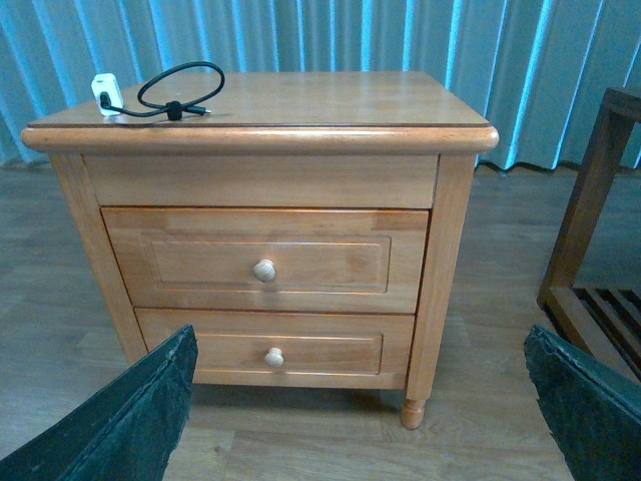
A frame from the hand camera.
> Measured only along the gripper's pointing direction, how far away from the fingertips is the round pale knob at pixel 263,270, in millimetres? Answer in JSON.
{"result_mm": 306}
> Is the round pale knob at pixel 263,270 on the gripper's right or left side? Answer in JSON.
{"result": "left"}
